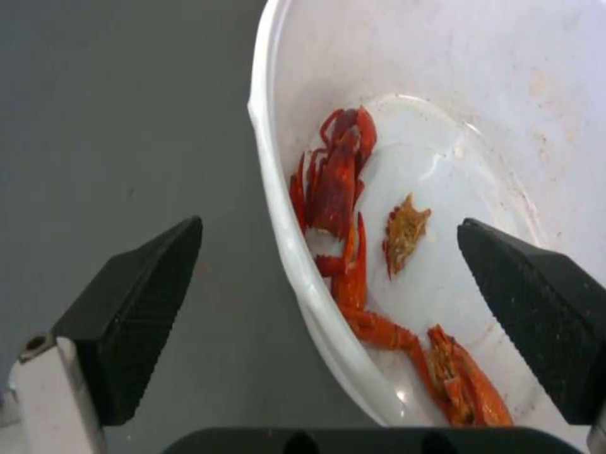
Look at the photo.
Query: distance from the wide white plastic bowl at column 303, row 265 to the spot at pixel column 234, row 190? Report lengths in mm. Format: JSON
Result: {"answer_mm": 115}
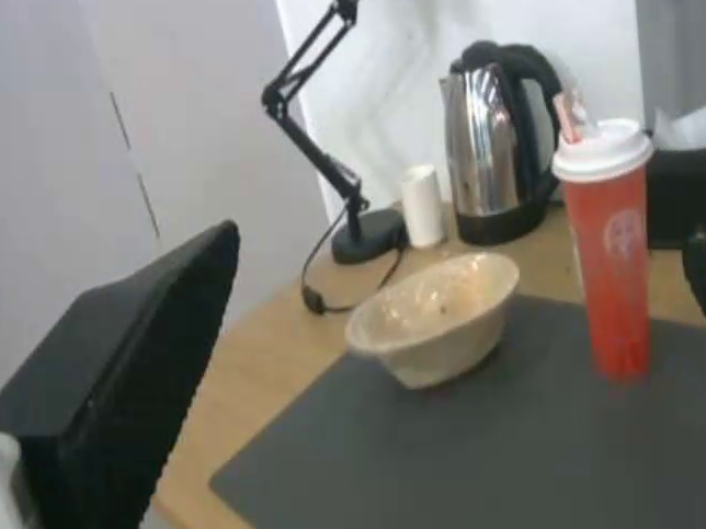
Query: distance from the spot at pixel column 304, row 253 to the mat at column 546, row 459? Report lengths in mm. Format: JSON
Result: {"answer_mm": 1039}
